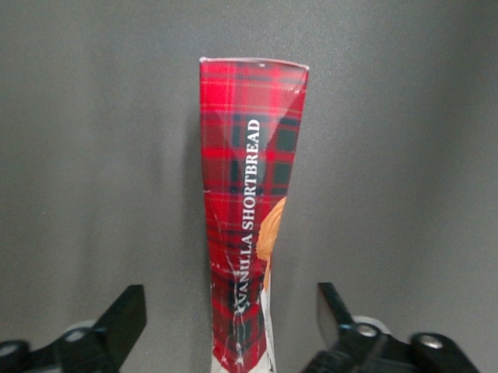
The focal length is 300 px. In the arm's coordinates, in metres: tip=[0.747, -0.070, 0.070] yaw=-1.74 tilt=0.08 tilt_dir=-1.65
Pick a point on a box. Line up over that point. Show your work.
Box: at (254, 202)
Spot straight below the gripper: (228, 287)
Error right in the picture ≈ 0.011 m
Error up in the picture ≈ 0.055 m
Picture right, in the arm's axes = (cos(yaw), sin(yaw)) = (cos(-1.74), sin(-1.74)) = (-0.168, -0.986)
Picture up, in the arm's axes = (-sin(yaw), cos(yaw)) = (0.986, -0.168)
Move = error right * picture right + error up * picture up = 0.011 * (-0.168, -0.986) + 0.055 * (0.986, -0.168) = (0.052, -0.020) m
Goal = tip + move = (0.747, -0.070) + (0.052, -0.020) = (0.799, -0.090) m
Length of the move = sqrt(0.052^2 + (-0.020)^2) = 0.056 m
Lined up before moving (within 0.02 m)? 0.056 >= 0.02, so no
